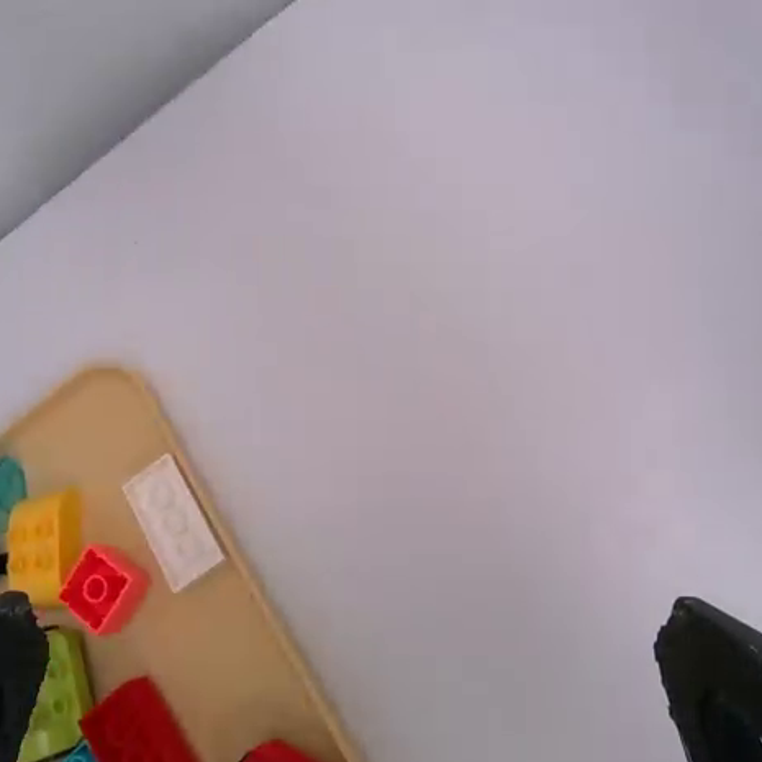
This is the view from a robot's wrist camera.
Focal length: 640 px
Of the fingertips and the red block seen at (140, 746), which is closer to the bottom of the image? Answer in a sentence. The red block seen at (140, 746) is nearer the bottom of the image than the fingertips.
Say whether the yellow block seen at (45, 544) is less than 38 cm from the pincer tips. yes
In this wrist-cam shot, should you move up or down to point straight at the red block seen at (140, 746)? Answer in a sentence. To line up on the red block seen at (140, 746), the camera view shows the gripper should go down.
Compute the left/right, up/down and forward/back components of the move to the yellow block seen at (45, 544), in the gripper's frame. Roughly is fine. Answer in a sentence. The hand-frame displacement from the fingertips to the yellow block seen at (45, 544) is 16 cm left, 14 cm down and 20 cm forward.
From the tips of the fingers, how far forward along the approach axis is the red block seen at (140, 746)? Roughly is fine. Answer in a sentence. The along-axis distance from the fingertips to the red block seen at (140, 746) works out to 12 cm.
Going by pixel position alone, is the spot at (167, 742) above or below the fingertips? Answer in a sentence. In the image, the spot at (167, 742) is below the fingertips.
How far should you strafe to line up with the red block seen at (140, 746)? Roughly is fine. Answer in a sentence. To line the gripper up with the red block seen at (140, 746), it needs to move 10 cm left.
